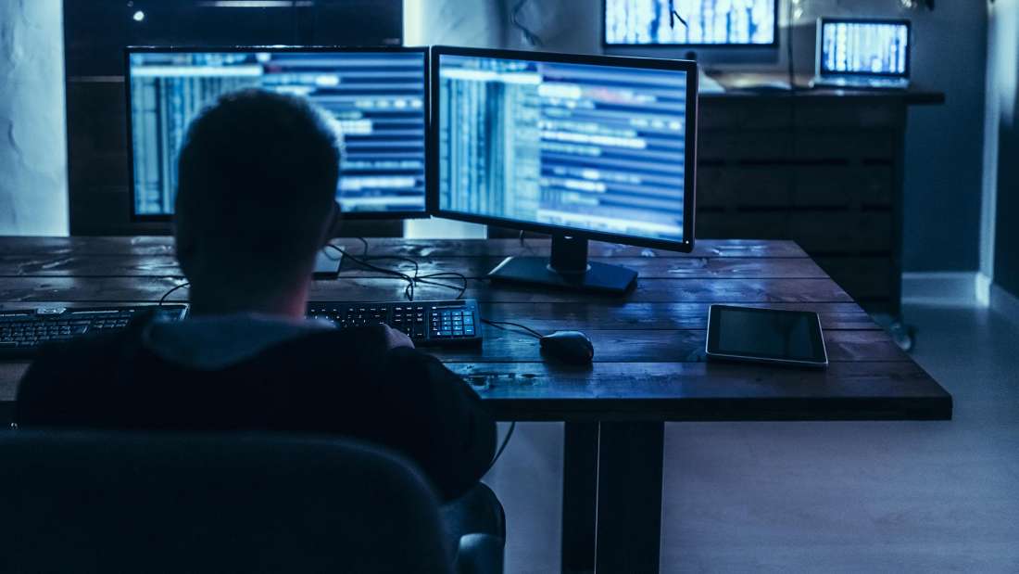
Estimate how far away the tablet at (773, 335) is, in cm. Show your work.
Opposite edges: (706, 331), (824, 340)
Actual size ≈ 17.8 cm
Size in pixels = sqrt((824 - 706)^2 + (340 - 331)^2) = 118 px
Focal length ≈ 1230 px
Distance = focal length * actual size / size in pixels = 1230 * 17.8 / 118 = 185.5 cm
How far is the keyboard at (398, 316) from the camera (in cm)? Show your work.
Opposite edges: (309, 315), (480, 316)
Actual size ≈ 26.8 cm
Size in pixels = sqrt((480 - 309)^2 + (316 - 315)^2) = 171 px
Distance = focal length * actual size / size in pixels = 1230 * 26.8 / 171 = 192.8 cm
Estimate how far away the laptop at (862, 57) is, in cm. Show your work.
Opposite edges: (816, 52), (910, 52)
Actual size ≈ 32.9 cm
Size in pixels = 910 - 816 = 94 px
Distance = focal length * actual size / size in pixels = 1230 * 32.9 / 94 = 430.5 cm
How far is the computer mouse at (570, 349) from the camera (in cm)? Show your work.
Opposite edges: (539, 348), (594, 349)
Actual size ≈ 7.9 cm
Size in pixels = sqrt((594 - 539)^2 + (349 - 348)^2) = 55 px
Distance = focal length * actual size / size in pixels = 1230 * 7.9 / 55 = 176.7 cm
